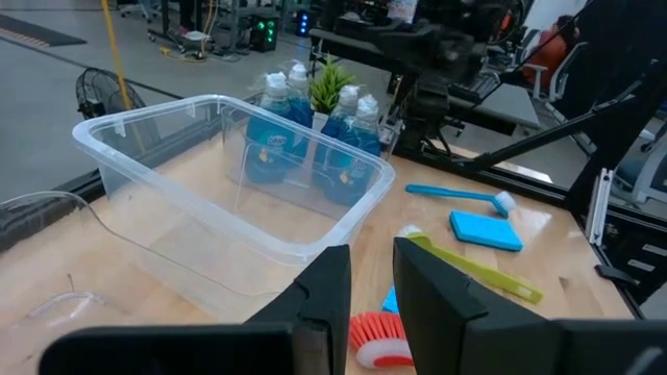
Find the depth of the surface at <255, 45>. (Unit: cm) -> Close to 494.6 cm.
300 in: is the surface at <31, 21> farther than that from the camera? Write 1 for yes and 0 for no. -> 0
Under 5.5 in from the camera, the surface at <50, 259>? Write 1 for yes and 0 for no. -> 0
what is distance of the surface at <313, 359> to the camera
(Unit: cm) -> That's 4.5 cm.
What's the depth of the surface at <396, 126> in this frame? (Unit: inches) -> The surface at <396, 126> sits about 29.4 in away.
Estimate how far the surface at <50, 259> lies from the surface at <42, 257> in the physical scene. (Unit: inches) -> Approximately 0.4 in.
